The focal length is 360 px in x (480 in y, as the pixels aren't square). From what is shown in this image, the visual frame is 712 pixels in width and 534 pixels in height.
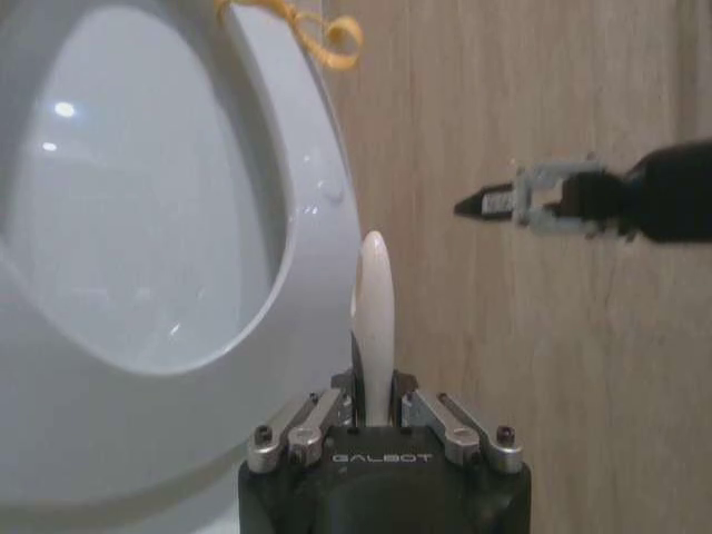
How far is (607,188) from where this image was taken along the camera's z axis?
25.1 cm

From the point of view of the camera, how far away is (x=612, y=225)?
0.26 metres

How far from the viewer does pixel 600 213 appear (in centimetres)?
25.6

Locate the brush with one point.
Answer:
[374,318]
